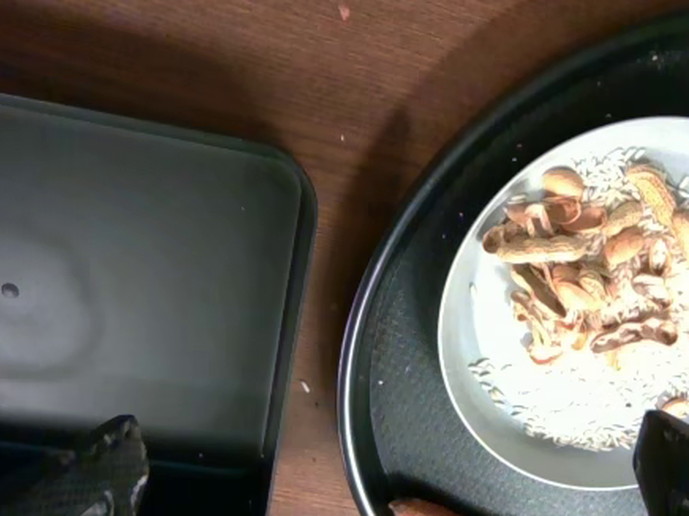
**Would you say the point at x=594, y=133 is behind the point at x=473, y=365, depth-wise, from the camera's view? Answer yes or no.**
no

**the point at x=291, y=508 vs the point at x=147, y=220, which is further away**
point at x=291, y=508

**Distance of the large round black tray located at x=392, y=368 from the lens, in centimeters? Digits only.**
25.4

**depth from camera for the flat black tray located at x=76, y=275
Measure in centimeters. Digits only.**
24.5

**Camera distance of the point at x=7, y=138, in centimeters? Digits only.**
23.0

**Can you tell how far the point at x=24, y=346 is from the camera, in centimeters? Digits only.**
25.4

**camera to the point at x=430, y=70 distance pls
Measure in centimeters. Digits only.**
22.0

